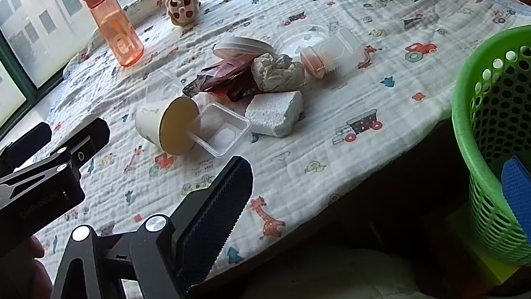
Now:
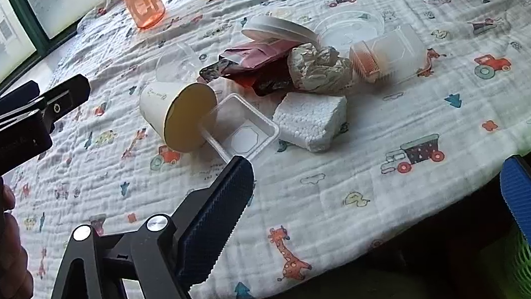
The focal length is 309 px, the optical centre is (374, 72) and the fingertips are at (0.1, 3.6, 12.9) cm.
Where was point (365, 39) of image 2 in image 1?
[312, 45]
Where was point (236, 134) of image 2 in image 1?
[217, 134]
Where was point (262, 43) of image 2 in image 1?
[230, 58]
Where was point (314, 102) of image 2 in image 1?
[275, 98]
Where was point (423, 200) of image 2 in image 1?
[367, 159]
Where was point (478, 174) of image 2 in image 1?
[411, 134]
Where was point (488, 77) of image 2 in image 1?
[417, 60]
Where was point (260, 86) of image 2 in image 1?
[233, 94]
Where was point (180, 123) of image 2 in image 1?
[172, 131]
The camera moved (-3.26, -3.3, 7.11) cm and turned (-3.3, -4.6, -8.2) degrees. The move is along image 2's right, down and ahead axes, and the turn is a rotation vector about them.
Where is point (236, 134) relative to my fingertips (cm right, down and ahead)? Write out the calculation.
In image 1: (217, 134)
Lens distortion: large, but it mostly cancels out here
Without the rotation = (217, 134) rotated by (3.3, 4.6, 8.2) degrees = (242, 94)
Parallax in y = 94 − 134 = -40 px
Pixels from centre = 94 − 72 = 22 px
Depth = (focal length × move down − pixels from centre × move ahead) / parallax = (309 × (-3.3) − 22 × 7.11) / (-40) = (-1019.7 − 156.42) / (-40) = -1176.12 / (-40) = 29.4 cm
Right of the camera ≈ -14.3 cm
Down from the camera ≈ 6.4 cm
From the fingertips = (right, down, depth) − fingertips = (-14.3, 6.4, 29.4) − (0.1, 3.6, 12.9) = (-14.4, 2.8, 16.5) cm
Between the fingers? no
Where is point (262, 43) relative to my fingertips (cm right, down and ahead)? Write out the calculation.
In image 1: (230, 58)
Lens distortion: too large to triangulate
Depth by eye ≈ 30.3 cm
Right of the camera ≈ -11.4 cm
Down from the camera ≈ -3.0 cm
From the fingertips = (right, down, depth) − fingertips = (-11.4, -3.0, 30.3) − (0.1, 3.6, 12.9) = (-11.5, -6.6, 17.4) cm
Between the fingers? no
